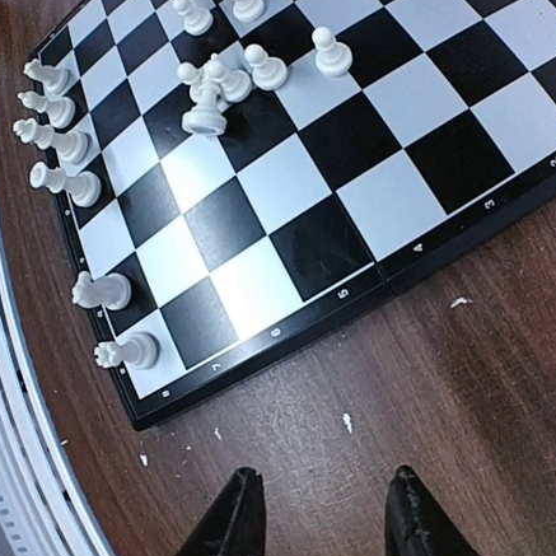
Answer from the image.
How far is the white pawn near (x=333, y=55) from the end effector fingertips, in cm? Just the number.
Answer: 15.7
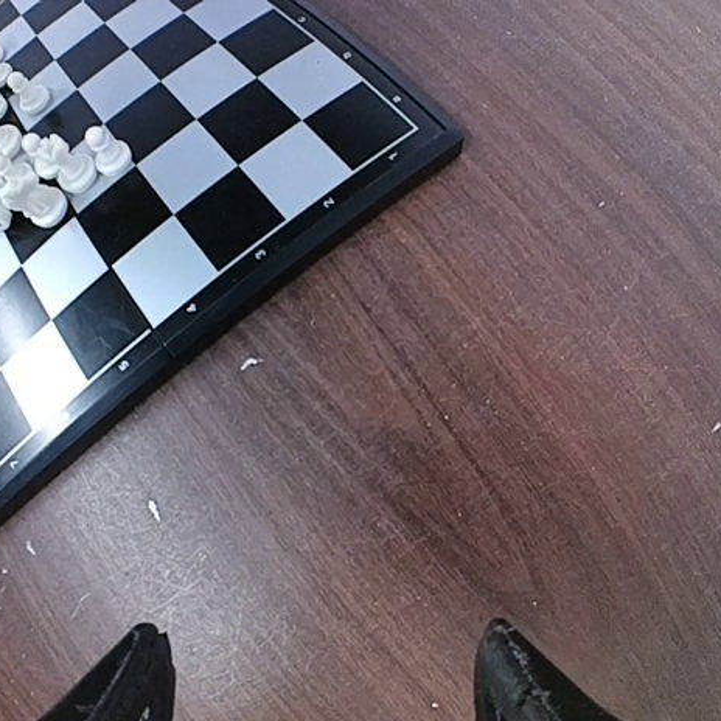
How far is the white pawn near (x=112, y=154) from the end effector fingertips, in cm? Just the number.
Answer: 19.4
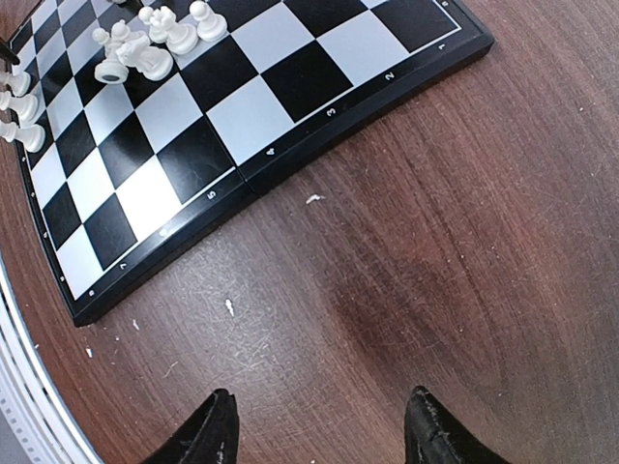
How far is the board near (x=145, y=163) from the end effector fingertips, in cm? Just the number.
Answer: 13.6
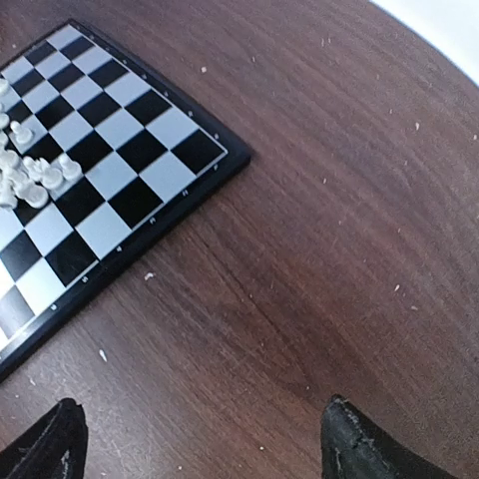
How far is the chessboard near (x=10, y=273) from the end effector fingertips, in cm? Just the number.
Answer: 20.7
